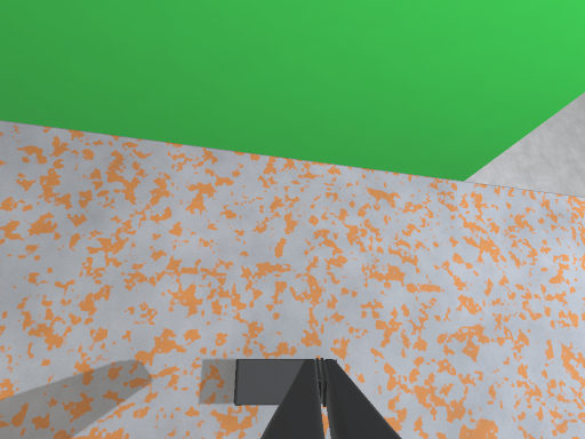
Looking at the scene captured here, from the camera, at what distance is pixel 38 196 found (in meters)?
0.252

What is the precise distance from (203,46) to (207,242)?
0.477 meters

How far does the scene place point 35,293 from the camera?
0.751 feet

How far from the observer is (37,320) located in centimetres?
22.3

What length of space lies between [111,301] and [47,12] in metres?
0.565

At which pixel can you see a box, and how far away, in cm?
(264, 380), 21.7 cm

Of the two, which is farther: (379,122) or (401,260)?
(379,122)

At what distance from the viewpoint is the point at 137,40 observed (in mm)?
604

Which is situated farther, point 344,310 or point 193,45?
point 193,45

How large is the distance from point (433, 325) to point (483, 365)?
0.047 m

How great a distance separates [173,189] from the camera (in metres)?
0.273

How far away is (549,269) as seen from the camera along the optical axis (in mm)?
312

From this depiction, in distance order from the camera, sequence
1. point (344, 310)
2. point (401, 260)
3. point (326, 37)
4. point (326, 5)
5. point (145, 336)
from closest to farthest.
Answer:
point (145, 336) → point (344, 310) → point (401, 260) → point (326, 5) → point (326, 37)

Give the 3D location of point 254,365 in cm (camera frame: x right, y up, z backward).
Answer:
(-2.3, -8.9, -21.9)

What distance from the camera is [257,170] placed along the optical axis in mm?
293

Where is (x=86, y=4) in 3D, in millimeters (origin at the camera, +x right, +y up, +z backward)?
(-315, 329, -545)

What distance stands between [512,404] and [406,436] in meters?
0.088

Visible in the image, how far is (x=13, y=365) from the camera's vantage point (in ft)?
0.698
